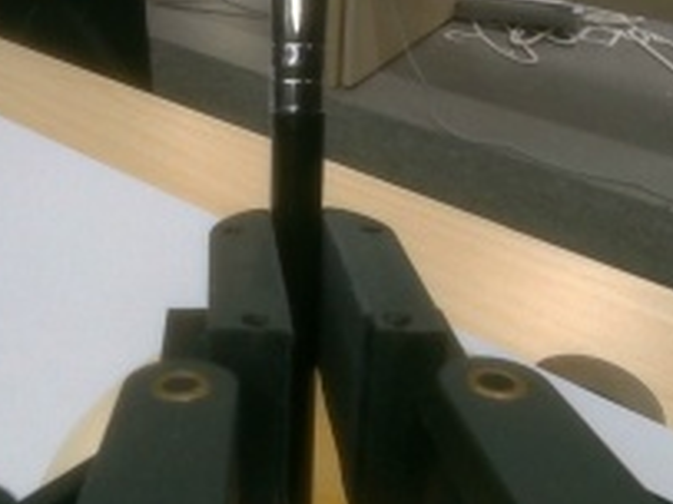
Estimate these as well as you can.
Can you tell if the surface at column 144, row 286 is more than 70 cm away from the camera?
no
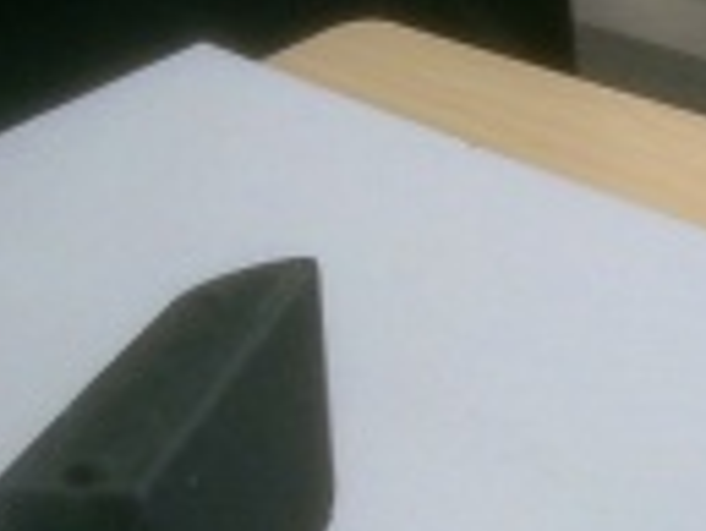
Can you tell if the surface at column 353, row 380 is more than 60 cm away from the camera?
no
